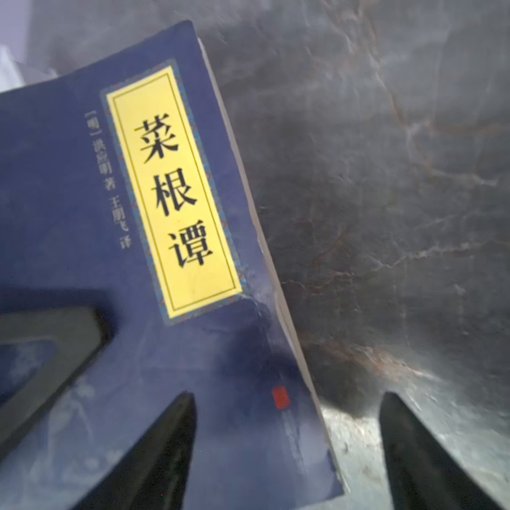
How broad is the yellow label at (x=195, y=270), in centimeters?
3.0 cm.
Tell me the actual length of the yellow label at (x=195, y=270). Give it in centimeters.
9.3 cm.
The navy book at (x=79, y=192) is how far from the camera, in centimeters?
11.8 cm.
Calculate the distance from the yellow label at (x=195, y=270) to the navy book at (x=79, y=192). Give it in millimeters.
59 mm.
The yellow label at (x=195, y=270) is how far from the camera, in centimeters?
11.1 cm.
